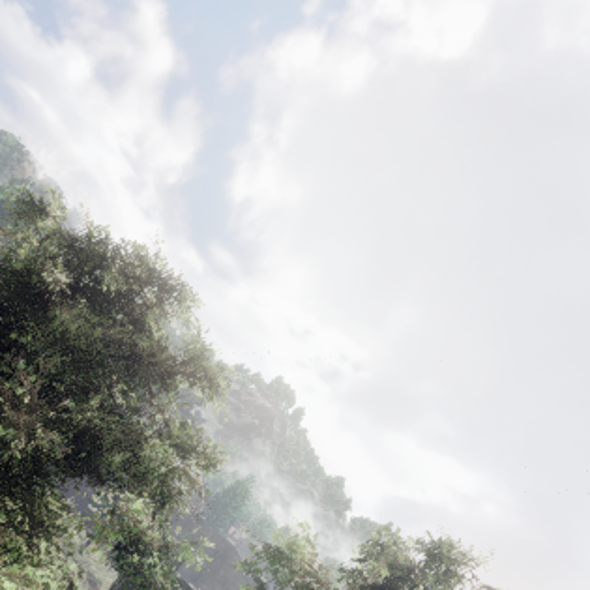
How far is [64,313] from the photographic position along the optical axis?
9504 mm

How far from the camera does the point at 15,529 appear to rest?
26.8 feet

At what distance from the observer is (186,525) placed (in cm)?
4607

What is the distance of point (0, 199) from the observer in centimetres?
3978

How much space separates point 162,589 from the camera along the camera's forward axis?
509 cm

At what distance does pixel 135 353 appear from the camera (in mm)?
10486

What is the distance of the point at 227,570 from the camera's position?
46120 mm

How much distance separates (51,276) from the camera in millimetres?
9486
